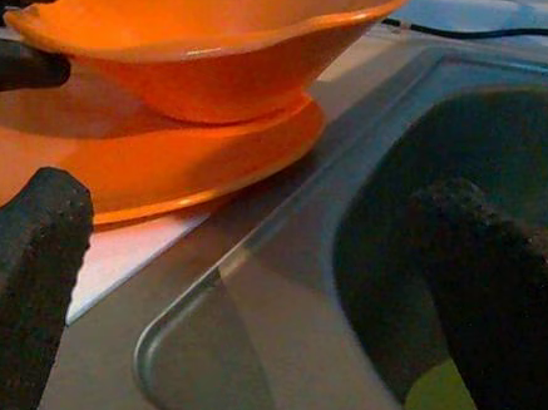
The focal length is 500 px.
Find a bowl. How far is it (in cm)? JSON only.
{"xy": [210, 23], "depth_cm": 33.8}
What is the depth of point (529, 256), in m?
0.071
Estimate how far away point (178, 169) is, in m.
0.230
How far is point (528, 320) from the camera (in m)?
0.069
